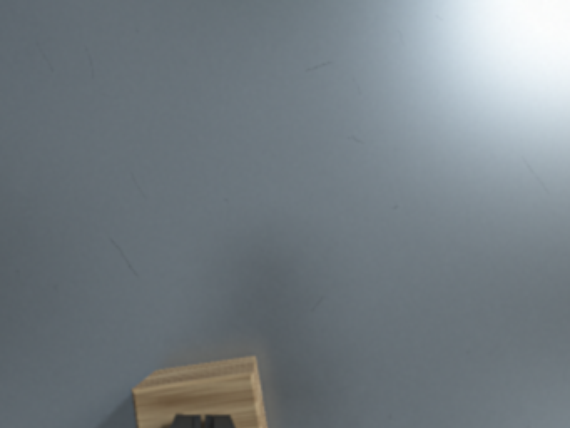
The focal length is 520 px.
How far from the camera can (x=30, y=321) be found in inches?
6.04

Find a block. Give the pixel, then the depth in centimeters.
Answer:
(203, 400), 12.4 centimeters

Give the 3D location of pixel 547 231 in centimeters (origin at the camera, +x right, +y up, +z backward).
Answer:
(7.4, -0.5, -16.3)

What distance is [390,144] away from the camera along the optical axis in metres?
0.17

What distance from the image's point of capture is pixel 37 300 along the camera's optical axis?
15.4 cm

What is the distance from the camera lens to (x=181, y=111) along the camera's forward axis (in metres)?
0.16

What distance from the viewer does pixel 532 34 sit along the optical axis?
0.561 feet

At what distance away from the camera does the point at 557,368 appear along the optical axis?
158mm

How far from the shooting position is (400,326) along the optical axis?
158 mm

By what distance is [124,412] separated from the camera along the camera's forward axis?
5.95 inches
